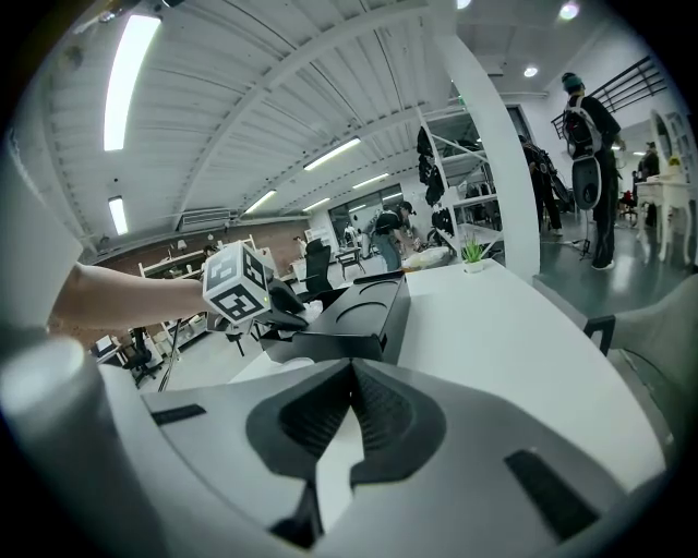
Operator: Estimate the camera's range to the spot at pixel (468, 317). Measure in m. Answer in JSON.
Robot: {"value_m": 0.25}
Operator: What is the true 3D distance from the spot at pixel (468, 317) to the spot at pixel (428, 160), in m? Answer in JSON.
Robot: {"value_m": 2.43}
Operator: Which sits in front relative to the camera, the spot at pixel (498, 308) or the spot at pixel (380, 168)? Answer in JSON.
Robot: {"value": "spot at pixel (498, 308)"}
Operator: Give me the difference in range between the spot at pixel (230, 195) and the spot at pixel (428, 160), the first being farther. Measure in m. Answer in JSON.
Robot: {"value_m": 1.38}
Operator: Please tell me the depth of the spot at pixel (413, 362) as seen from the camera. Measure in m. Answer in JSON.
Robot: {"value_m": 0.21}
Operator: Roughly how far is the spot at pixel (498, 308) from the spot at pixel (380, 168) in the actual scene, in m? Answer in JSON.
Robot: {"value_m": 5.37}
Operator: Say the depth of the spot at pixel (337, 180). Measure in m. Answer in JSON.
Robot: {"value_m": 4.61}
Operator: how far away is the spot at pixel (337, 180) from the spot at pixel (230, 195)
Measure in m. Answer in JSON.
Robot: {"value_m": 3.03}
